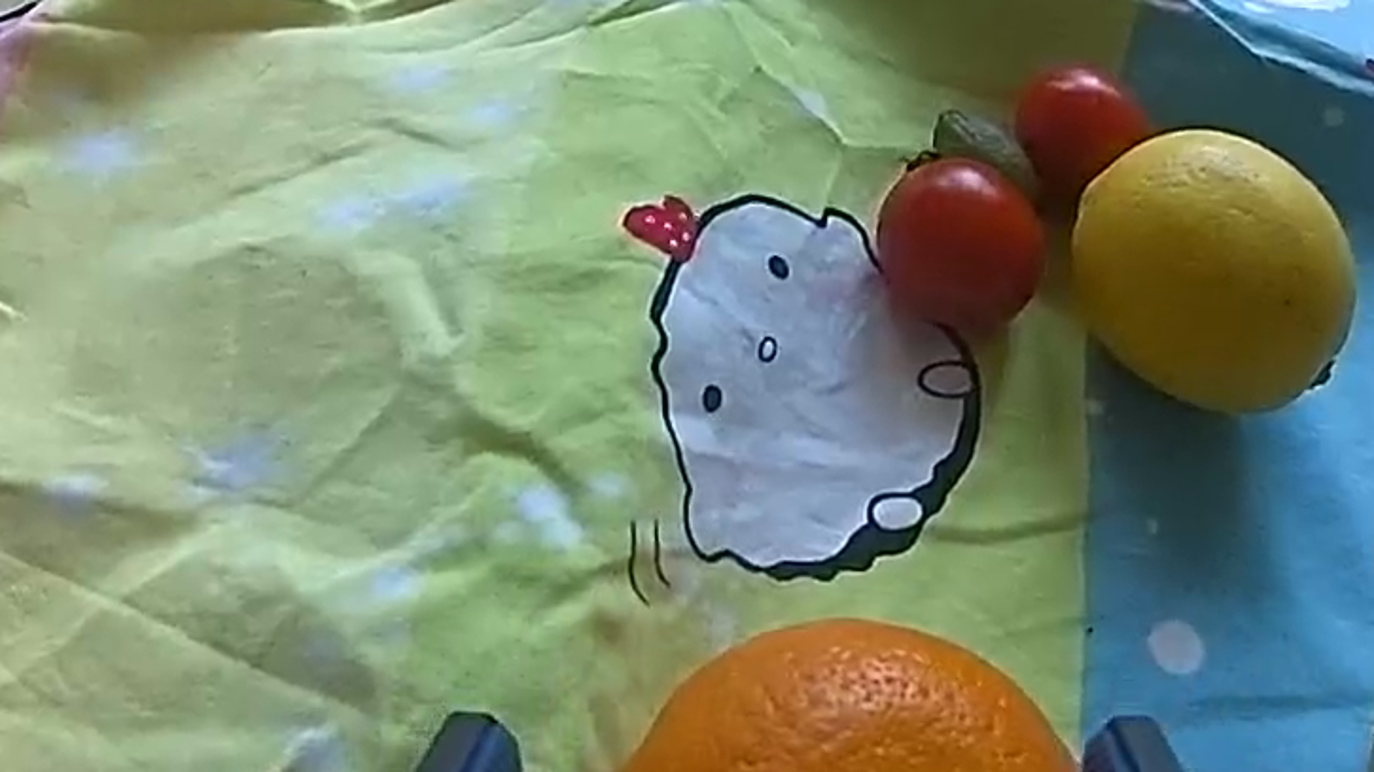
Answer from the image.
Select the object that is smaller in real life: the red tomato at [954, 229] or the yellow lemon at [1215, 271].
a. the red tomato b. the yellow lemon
a
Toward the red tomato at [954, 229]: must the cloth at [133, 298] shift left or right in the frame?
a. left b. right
b
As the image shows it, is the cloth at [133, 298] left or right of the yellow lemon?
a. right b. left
b
